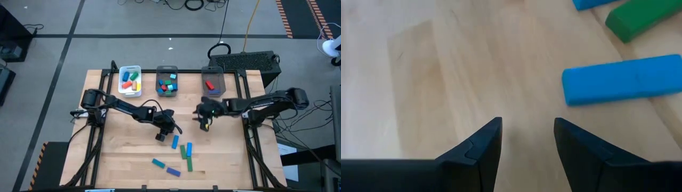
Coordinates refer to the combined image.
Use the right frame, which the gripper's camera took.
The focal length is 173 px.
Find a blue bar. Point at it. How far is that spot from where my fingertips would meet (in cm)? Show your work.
Where the fingertips would meet: pixel (529, 128), depth ≈ 11.0 cm
Blue bar: pixel (621, 80), depth ≈ 11.4 cm
Ahead = object depth − fingertip depth = 11.4 − 11.0 = 0.4 cm
Right of the fingertips ≈ 6.2 cm
Down from the fingertips ≈ -3.1 cm
Distance = √(ahead² + right² + down²) = √(0.4² + 6.2² + (-3.1)²) = 6.9 cm
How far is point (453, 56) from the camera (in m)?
0.15
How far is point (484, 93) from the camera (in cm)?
14.0
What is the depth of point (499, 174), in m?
0.12
